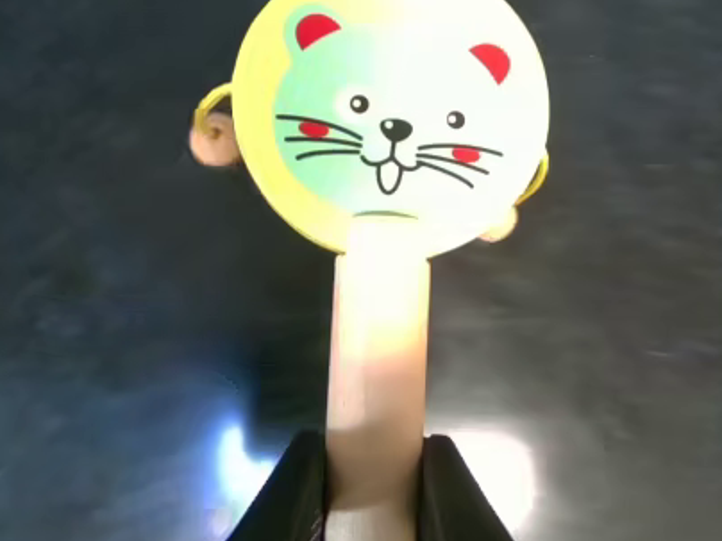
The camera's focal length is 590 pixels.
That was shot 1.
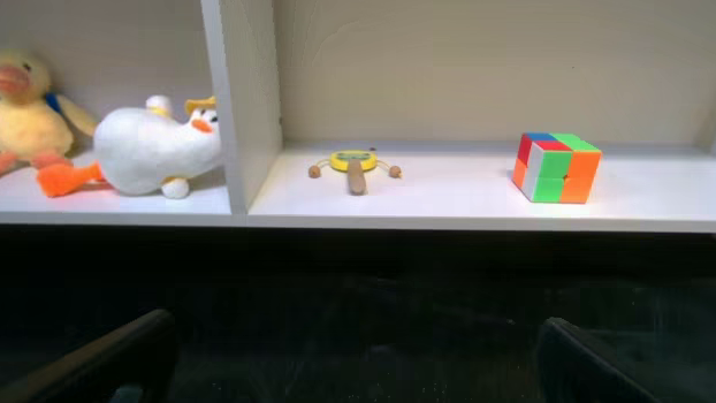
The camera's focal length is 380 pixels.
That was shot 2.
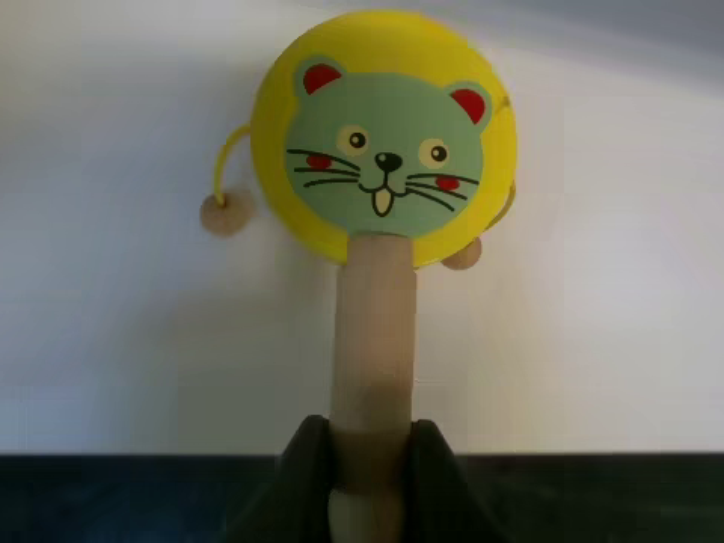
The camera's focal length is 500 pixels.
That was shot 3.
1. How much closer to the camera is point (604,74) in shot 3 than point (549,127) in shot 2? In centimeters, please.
28.0
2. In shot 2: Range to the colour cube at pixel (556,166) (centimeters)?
31.8
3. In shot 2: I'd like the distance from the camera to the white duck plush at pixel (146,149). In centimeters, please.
30.7
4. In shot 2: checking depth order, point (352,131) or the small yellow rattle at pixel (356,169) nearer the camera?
small yellow rattle at pixel (356,169)
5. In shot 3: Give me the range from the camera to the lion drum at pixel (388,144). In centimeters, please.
8.5
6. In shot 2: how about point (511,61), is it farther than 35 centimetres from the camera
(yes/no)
Yes.
